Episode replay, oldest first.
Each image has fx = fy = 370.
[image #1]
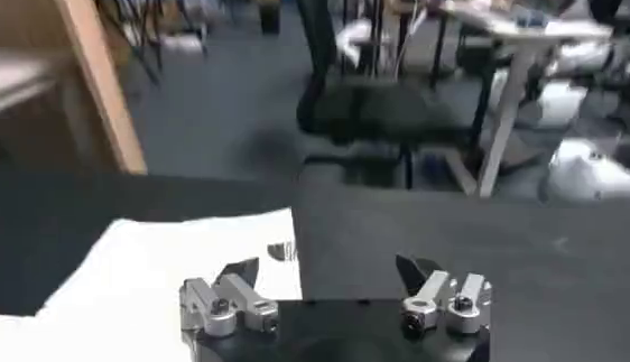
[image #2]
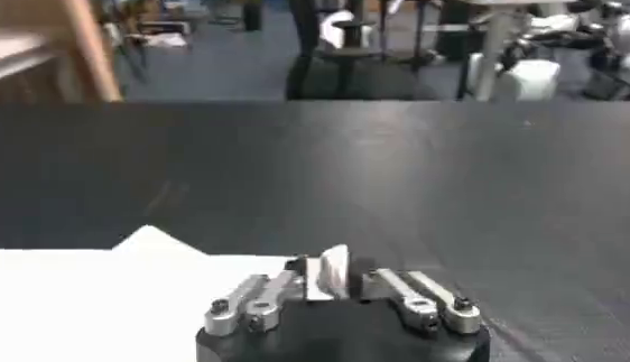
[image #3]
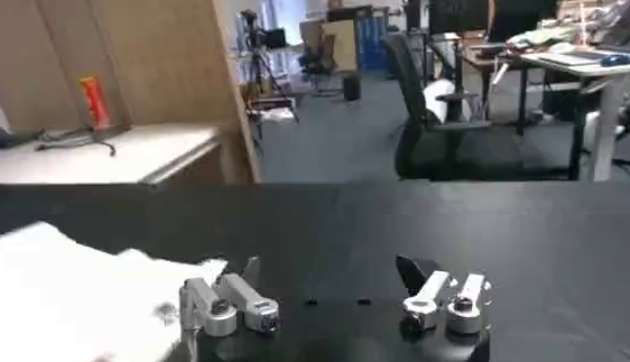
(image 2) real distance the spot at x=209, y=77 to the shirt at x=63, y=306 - 340.9 cm
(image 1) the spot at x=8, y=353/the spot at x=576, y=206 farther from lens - the spot at x=576, y=206
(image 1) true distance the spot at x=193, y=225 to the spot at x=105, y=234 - 8.2 cm
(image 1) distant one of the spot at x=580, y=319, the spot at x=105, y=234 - the spot at x=105, y=234
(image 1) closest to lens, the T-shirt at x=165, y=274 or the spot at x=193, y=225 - the T-shirt at x=165, y=274
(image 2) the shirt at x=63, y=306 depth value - 21.2 cm
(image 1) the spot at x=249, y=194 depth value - 40.1 cm
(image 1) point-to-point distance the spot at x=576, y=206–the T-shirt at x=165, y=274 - 40.8 cm
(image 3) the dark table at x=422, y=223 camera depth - 51.5 cm
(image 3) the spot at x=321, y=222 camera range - 55.8 cm
